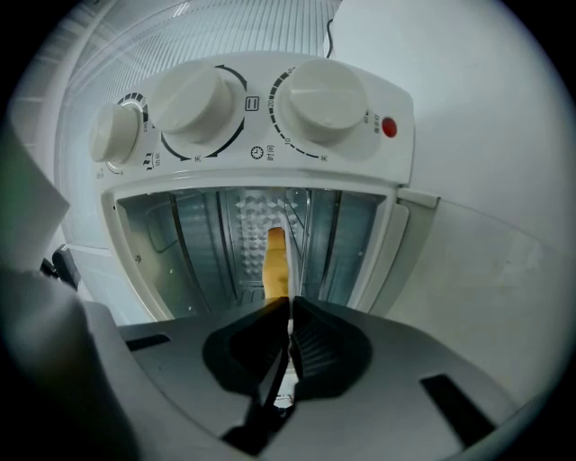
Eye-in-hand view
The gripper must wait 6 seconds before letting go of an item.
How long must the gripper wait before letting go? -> 6 seconds
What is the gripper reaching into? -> It is reaching into a small oven with a row of control knobs.
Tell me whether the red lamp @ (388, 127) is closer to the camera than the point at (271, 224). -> Yes
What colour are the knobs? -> The knobs are white.
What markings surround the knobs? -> Dark curved lines and tick marks
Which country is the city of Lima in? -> Peru
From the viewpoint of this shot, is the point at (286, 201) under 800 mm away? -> Yes
